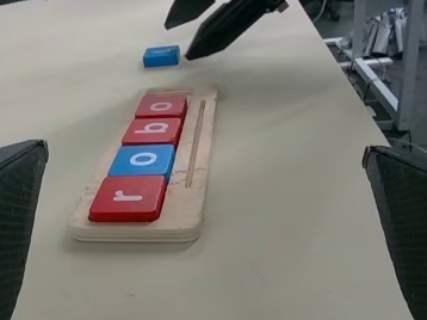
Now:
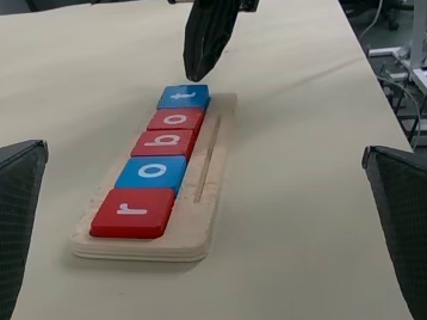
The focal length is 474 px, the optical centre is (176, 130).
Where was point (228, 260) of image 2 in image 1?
[221, 239]
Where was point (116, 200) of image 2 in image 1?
[111, 187]
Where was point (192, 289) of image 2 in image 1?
[192, 268]
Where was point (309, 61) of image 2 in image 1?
[272, 51]
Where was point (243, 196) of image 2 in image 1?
[227, 180]
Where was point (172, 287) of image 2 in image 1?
[172, 267]
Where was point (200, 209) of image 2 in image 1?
[192, 193]
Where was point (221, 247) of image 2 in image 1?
[213, 228]
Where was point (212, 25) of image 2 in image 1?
moved
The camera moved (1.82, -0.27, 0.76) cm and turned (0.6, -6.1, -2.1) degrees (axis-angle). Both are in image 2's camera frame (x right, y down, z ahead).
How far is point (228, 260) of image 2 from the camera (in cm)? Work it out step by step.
Match in image 1: (221, 239)
Lens distortion: small
Corrected for the turn = (221, 239) rotated by (-0.6, 6.1, 2.1) degrees = (269, 249)
Shift in x = 269 − 228 = 41 px
Pixels from centre = 269 − 176 = 93 px
Depth = (focal length × move right − pixels from centre × move ahead) ÷ shift = (474 × 1.82 − 93 × 0.76) ÷ 41 = (862.68 − 70.68) ÷ 41 = 792 ÷ 41 = 19.3 cm
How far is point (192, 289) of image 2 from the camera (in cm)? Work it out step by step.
Match in image 1: (192, 268)
Lens distortion: small
Corrected for the turn = (192, 268) rotated by (-0.6, 6.1, 2.1) degrees = (238, 276)
Shift in x = 238 − 192 = 46 px
Pixels from centre = 238 − 176 = 62 px
Depth = (focal length × move right − pixels from centre × move ahead) ÷ shift = (474 × 1.82 − 62 × 0.76) ÷ 46 = (862.68 − 47.12) ÷ 46 = 815.56 ÷ 46 = 17.7 cm
